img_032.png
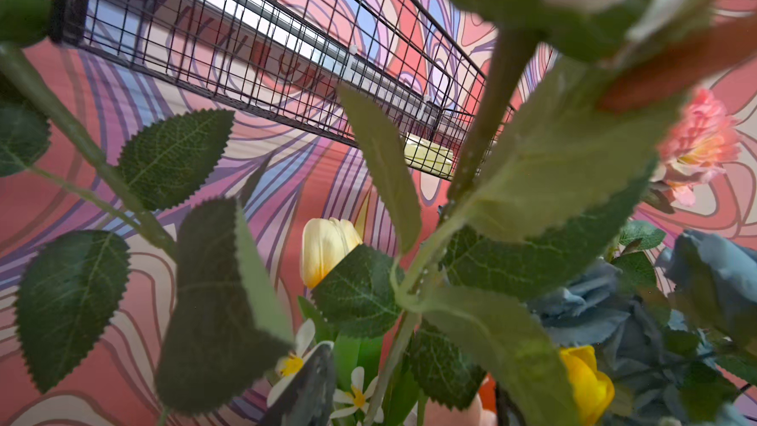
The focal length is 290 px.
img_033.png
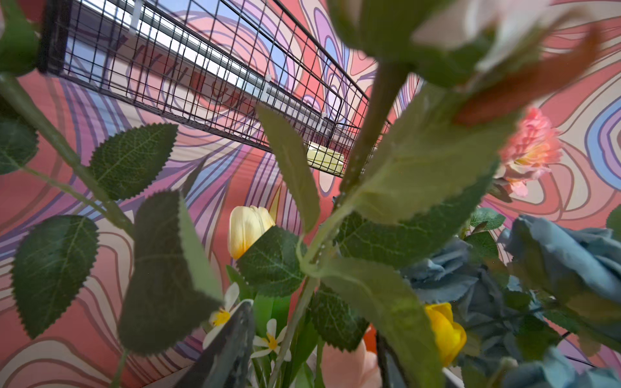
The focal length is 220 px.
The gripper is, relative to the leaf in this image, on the right.
